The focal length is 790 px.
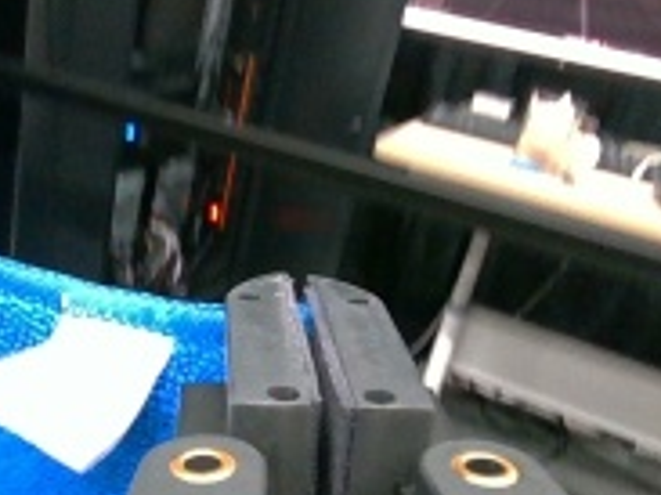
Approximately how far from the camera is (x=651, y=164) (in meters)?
1.253

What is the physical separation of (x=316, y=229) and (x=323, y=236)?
0.037 m

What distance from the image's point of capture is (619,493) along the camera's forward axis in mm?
1772

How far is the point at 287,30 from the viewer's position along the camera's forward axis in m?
1.860

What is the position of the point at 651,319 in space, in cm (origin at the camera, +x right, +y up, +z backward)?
(70.0, -16.5, -182.0)

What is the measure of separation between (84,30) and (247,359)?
4.785 ft

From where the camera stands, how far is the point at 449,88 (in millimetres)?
1892

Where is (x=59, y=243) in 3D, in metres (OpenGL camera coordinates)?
(-0.537, 0.008, -1.510)

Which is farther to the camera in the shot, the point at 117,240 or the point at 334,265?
the point at 117,240

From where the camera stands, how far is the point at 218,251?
204.7 centimetres

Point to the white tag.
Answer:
[59,384]

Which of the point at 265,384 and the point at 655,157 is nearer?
the point at 265,384

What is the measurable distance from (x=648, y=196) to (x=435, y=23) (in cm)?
48.2

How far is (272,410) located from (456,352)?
154.2 cm

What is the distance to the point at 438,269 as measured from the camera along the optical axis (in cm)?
192.9

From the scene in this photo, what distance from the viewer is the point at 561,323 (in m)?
1.857

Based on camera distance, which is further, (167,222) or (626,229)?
(167,222)

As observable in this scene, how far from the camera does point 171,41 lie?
1.856 metres
